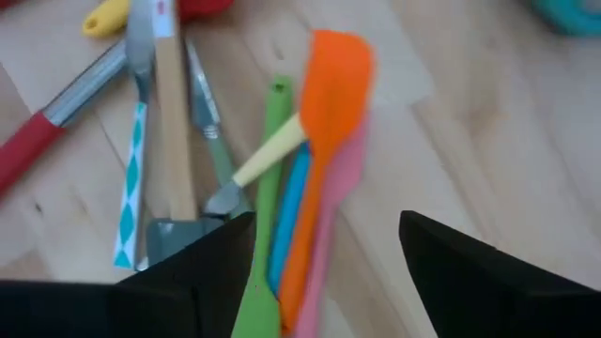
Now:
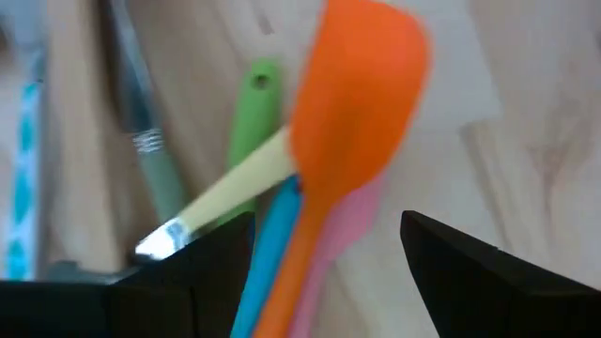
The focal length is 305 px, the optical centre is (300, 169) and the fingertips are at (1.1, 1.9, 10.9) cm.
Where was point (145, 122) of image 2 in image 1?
[209, 118]
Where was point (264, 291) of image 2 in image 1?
[290, 232]
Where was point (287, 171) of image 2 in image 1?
[301, 137]
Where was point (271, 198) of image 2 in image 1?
[293, 159]
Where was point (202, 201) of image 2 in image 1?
[247, 166]
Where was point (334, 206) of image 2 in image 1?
[331, 155]
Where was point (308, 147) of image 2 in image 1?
[312, 122]
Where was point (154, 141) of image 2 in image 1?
[215, 131]
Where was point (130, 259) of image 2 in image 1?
[203, 212]
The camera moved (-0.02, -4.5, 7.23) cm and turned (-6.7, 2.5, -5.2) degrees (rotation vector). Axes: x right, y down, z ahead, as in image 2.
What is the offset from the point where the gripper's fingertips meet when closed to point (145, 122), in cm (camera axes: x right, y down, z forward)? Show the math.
Match in image 1: (209, 118)
Lens distortion: small
Without the rotation = (209, 118) rotated by (6.7, -2.5, 5.2) degrees = (198, 70)
Shift in x = 198 - 145 = 53 px
Pixels from centre = 198 - 300 = -102 px
Depth = (focal length · move right - pixels from centre · move ahead) / shift = (305 · (-0.02) - (-102) · 7.23) / 53 = (-6.1 - (-737.46)) / 53 = 731.36 / 53 = 13.8 cm
Right of the camera = (x - centre x) · depth / focal length = (145 - 300) · 13.8 / 305 = -7.0 cm
Down from the camera = (y - centre y) · depth / focal length = (122 - 169) · 13.8 / 305 = -2.1 cm
Offset = (right, down, depth) - fingertips = (-7.0, -2.1, 13.8) - (1.1, 1.9, 10.9) = (-8.1, -4.0, 2.9) cm
Between the fingers? no
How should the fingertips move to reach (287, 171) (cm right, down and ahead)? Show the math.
Match in image 1: (301, 137)
Lens distortion: small
Without the rotation = (301, 137) rotated by (6.7, -2.5, 5.2) degrees = (292, 100)
Shift in y = 100 - 171 = -71 px
Pixels from centre = 100 - 169 = -69 px
Depth = (focal length · move down - pixels from centre · move ahead) / shift = (305 · (-4.5) - (-69) · 7.23) / (-71) = (-1372.5 - (-498.87)) / (-71) = -873.63 / (-71) = 12.3 cm
Right of the camera = (x - centre x) · depth / focal length = (287 - 300) · 12.3 / 305 = -0.5 cm
Down from the camera = (y - centre y) · depth / focal length = (171 - 169) · 12.3 / 305 = 0.1 cm
Offset = (right, down, depth) - fingertips = (-0.5, 0.1, 12.3) - (1.1, 1.9, 10.9) = (-1.6, -1.8, 1.4) cm
Between the fingers? no
